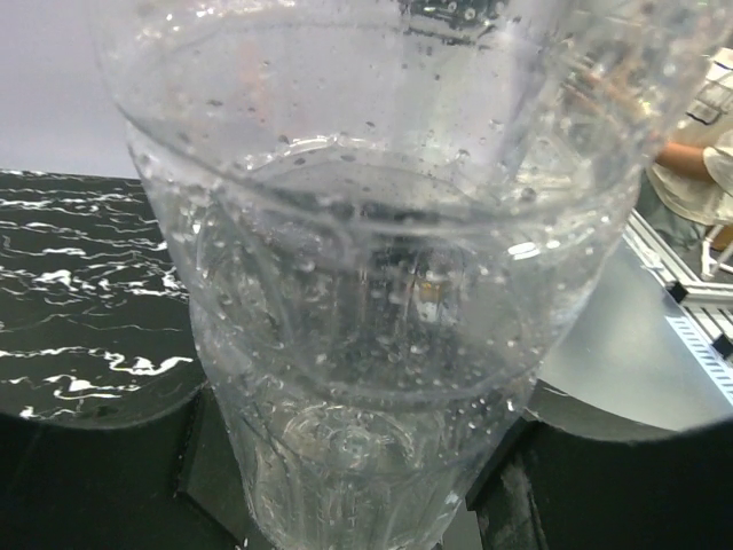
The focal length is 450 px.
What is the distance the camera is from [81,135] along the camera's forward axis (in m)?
0.76

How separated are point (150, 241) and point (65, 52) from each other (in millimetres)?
333

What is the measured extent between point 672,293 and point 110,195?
92.3cm

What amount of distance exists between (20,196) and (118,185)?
0.454 feet

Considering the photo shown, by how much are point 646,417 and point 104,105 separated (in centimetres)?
91.6

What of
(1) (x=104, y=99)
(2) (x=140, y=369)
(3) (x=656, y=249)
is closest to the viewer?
(2) (x=140, y=369)

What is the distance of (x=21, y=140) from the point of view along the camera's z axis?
761 millimetres

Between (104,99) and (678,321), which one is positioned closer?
(678,321)

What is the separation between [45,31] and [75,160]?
0.21 m

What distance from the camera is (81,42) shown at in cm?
67.6

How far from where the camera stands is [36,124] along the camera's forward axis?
0.75 meters

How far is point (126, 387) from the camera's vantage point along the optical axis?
465mm

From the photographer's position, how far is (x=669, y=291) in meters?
0.71

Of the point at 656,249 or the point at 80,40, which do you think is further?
the point at 656,249

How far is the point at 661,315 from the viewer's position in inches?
26.39

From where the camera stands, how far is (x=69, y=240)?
0.63m

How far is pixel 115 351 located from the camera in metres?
0.50

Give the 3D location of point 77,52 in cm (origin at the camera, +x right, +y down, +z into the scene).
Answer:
(-45.0, -35.2, 68.4)

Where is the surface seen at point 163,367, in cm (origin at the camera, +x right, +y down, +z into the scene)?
(-22.6, 9.7, 49.0)

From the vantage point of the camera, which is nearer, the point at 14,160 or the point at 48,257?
the point at 48,257

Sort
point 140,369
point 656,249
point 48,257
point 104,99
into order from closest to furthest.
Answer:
1. point 140,369
2. point 48,257
3. point 104,99
4. point 656,249

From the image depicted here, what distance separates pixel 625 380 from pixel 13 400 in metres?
0.69

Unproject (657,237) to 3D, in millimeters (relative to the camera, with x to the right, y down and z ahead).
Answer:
(553, -79, 843)
